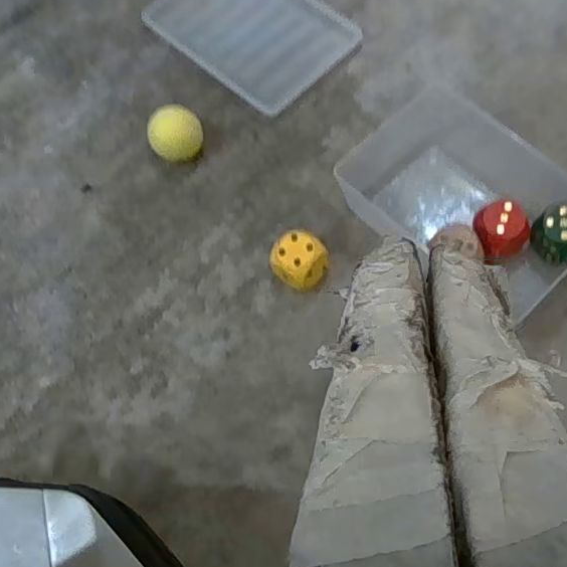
**Question:** Which object, the yellow-green tennis ball or the ribbed translucent tray @ x=241, y=20, has the smaller real-world dimensions?
1. the yellow-green tennis ball 2. the ribbed translucent tray
**Answer:** 1

**Question:** Toward which side of the frame must the yellow-green tennis ball be moved to get to the yellow die? Pick left or right.
1. left 2. right
**Answer:** 2

**Question:** Does the width of the yellow die exceed 0.1 m?
1. No 2. Yes
**Answer:** 1

